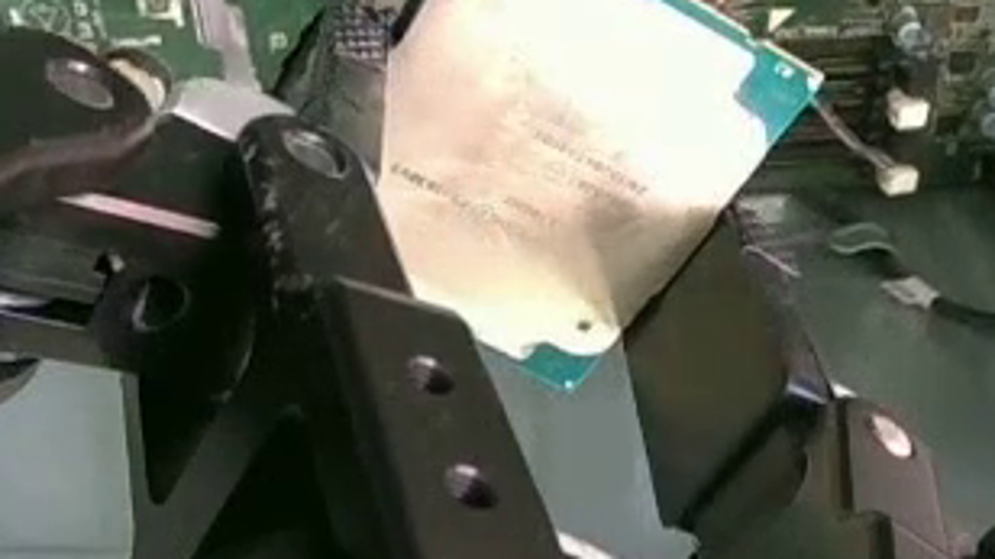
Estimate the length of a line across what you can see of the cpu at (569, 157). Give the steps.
Physical size: about 4.2 cm
Opposite edges: (388, 51), (703, 236)
Apparent size = sqrt((703 - 388)^2 + (236 - 51)^2) = 365 px
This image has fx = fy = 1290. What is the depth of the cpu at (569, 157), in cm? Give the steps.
Depth = focal length * physical size / apparent size = 1290 * 4.2 / 365 = 14.8 cm
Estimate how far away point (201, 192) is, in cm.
11.0
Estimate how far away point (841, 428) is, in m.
0.12
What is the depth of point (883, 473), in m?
0.11
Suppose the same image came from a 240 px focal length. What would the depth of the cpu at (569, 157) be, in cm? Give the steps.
Depth = focal length * physical size / apparent size = 240 * 4.2 / 365 = 2.8 cm
